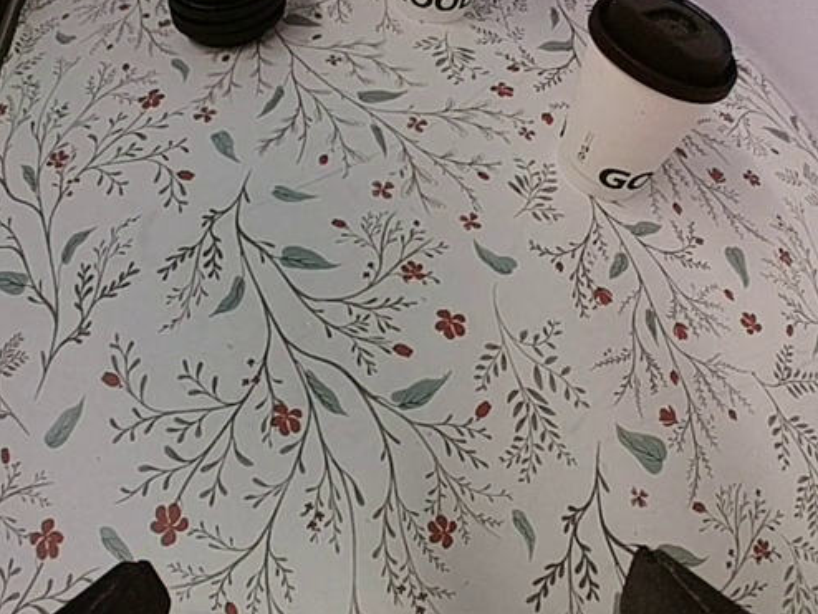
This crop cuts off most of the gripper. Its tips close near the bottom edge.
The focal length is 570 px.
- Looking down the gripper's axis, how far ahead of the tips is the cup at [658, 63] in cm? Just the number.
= 20.5
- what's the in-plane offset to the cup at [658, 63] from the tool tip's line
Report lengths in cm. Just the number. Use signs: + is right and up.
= (+13.6, +9.5)
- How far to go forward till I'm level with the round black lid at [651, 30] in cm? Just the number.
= 21.0
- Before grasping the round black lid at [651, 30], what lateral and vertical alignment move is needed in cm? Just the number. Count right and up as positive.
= (+13.4, +11.2)
